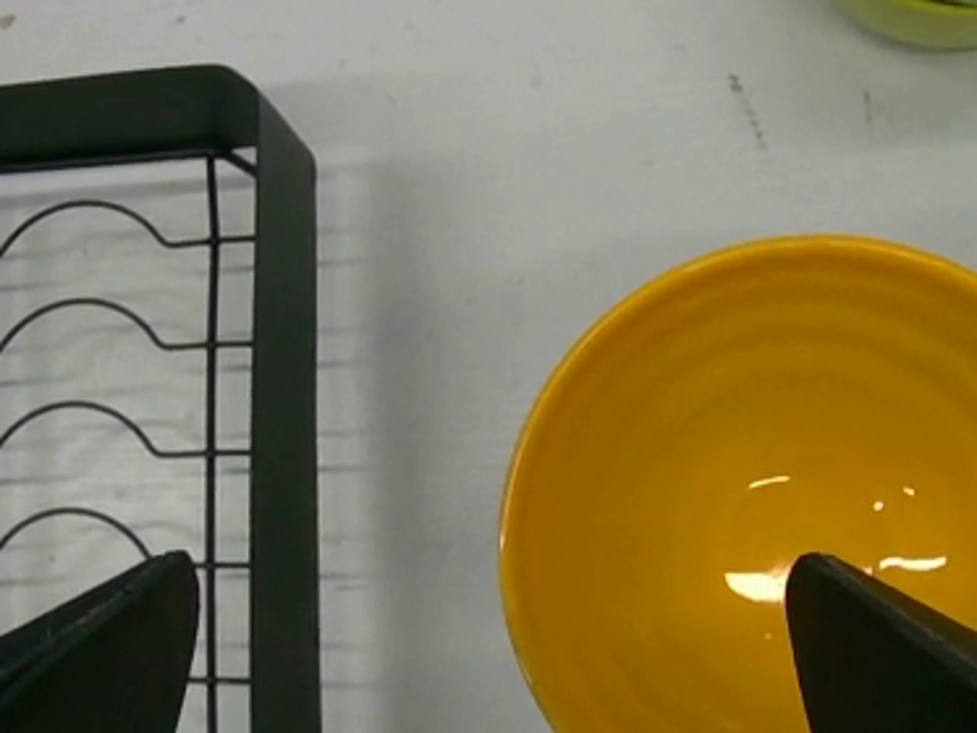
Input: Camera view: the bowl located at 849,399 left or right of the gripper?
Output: right
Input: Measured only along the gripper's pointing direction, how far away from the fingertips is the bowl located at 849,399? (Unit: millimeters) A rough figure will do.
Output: 79
